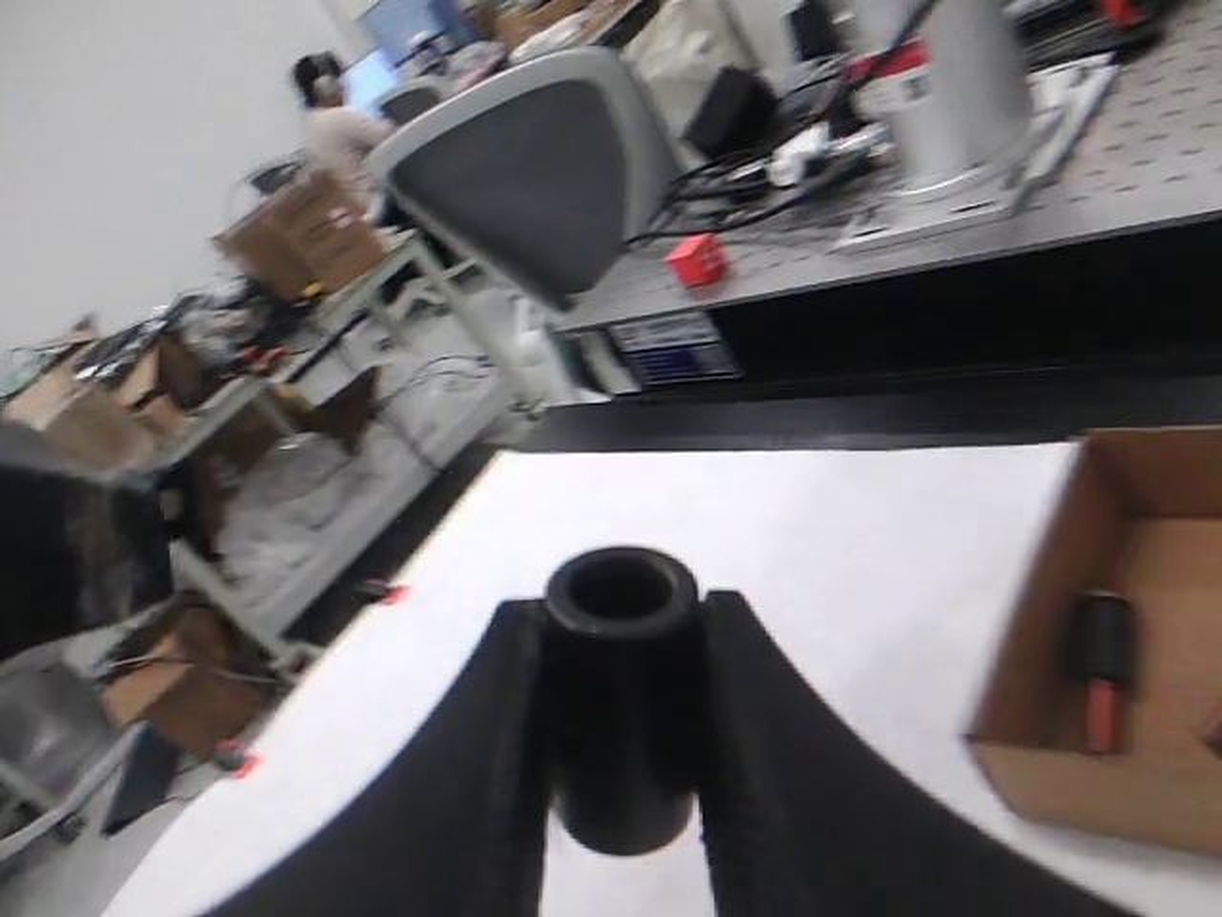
Tell me how wide the upright black sleeve is. Give it in cm.
=> 1.7 cm
Which is the more distant of the upright black sleeve and the box?
=> The box
I need the actual distance from the box at (1175, 574) to the upright black sleeve at (615, 698), not the on-screen one. Give it in cm.
=> 37.7 cm
Tell me the actual length of the upright black sleeve. Give it in cm.
=> 3.5 cm
